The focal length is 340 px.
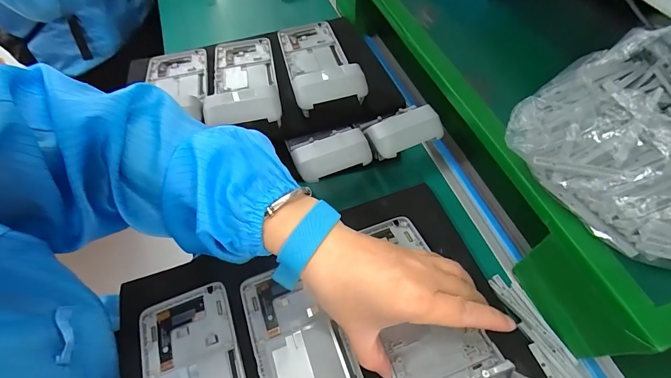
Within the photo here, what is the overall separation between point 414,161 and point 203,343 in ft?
0.972

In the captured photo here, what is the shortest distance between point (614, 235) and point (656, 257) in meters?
0.030

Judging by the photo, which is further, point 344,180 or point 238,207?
point 344,180

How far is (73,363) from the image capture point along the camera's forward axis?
231mm

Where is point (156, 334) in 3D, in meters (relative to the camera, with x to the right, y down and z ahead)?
(-0.163, 0.133, 0.312)

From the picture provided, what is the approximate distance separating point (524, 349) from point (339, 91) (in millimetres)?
303

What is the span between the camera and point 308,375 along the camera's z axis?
28.7 cm

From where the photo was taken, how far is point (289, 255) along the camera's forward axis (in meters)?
0.243

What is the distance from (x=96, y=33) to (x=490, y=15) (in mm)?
859

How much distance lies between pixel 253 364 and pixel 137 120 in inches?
8.55

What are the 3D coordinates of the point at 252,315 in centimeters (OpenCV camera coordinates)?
(-7.6, 11.6, 31.5)

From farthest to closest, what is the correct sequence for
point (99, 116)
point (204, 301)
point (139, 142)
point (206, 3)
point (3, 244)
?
point (206, 3) → point (204, 301) → point (139, 142) → point (99, 116) → point (3, 244)

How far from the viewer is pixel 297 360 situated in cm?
29.3

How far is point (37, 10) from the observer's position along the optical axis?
620mm

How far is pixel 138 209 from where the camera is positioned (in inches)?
10.32

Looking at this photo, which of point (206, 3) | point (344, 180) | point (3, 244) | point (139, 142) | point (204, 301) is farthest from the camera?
point (206, 3)

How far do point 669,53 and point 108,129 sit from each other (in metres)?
0.384

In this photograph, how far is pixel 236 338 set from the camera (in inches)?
11.98

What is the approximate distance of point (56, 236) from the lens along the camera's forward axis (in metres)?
0.246

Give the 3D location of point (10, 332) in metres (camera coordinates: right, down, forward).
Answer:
(-0.184, 0.081, 0.193)

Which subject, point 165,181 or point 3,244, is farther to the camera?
point 165,181

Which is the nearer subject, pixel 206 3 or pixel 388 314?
pixel 388 314

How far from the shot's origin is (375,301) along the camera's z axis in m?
0.222
